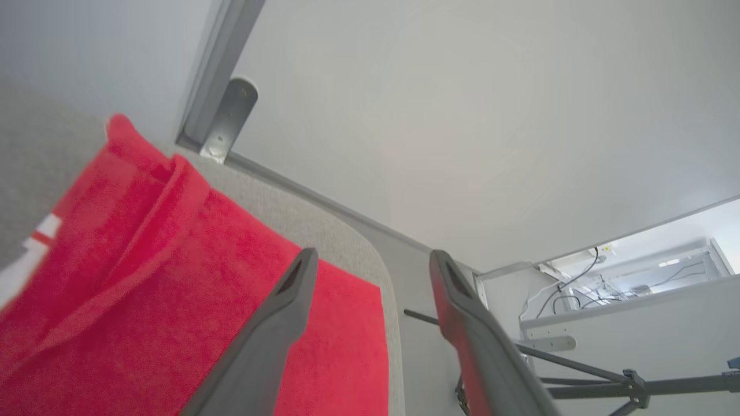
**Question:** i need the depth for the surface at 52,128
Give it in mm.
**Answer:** 167mm

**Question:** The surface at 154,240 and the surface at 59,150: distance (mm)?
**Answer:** 97mm

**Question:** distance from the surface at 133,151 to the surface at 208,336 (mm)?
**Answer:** 109mm

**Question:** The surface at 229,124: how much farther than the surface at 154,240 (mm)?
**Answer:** 353mm

